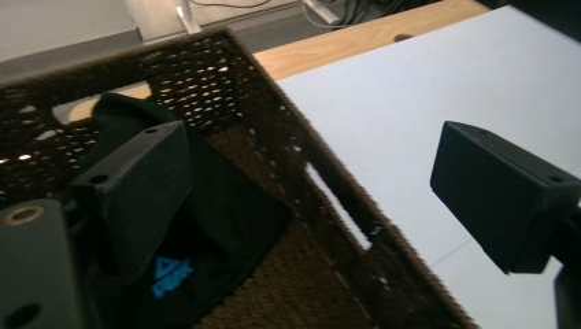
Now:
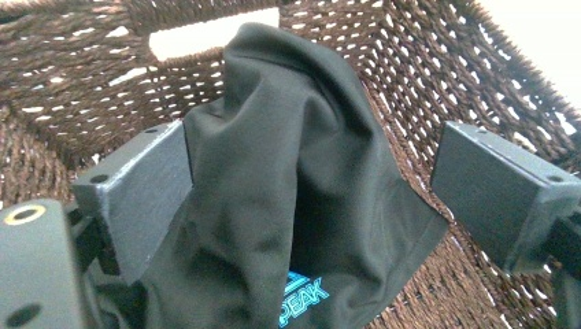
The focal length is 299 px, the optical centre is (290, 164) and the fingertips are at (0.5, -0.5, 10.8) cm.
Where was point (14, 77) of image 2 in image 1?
out of view
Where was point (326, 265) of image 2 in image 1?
[193, 249]
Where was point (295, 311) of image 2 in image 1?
[170, 286]
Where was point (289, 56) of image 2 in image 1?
[128, 109]
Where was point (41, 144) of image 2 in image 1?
out of view
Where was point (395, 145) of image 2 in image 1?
[261, 164]
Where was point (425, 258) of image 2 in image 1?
[279, 239]
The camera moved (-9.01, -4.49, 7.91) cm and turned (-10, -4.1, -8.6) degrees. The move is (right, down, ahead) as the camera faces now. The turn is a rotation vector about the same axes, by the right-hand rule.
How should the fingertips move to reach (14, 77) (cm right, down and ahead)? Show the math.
Match in image 1: out of view, so can't triangulate
Estimated depth: about 15.6 cm
Right of the camera: about -14.6 cm
Down from the camera: about -4.6 cm
From the fingertips = (right, down, depth) - fingertips = (-14.6, -4.6, 15.6) - (0.5, -0.5, 10.8) = (-15.1, -4.1, 4.8) cm
Would the fingertips close on that exact spot? no
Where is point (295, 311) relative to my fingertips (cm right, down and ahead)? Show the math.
Match in image 1: (170, 286)
Lens distortion: small
Without the rotation = (170, 286) rotated by (10, 4.1, 8.6) degrees = (187, 210)
Parallax in x = 187 - 295 = -108 px
Pixels from centre = 187 - 290 = -103 px
Depth = (focal length * move right - pixels from centre * move ahead) / parallax = (299 * (-9.01) - (-103) * 7.91) / (-108) = (-2693.99 - (-814.73)) / (-108) = -1879.26 / (-108) = 17.4 cm
Right of the camera = (x - centre x) * depth / focal length = (295 - 290) * 17.4 / 299 = 0.3 cm
Down from the camera = (y - centre y) * depth / focal length = (311 - 164) * 17.4 / 299 = 8.6 cm
From the fingertips = (right, down, depth) - fingertips = (0.3, 8.6, 17.4) - (0.5, -0.5, 10.8) = (-0.2, 9.1, 6.6) cm
Would the fingertips close on that exact spot? no
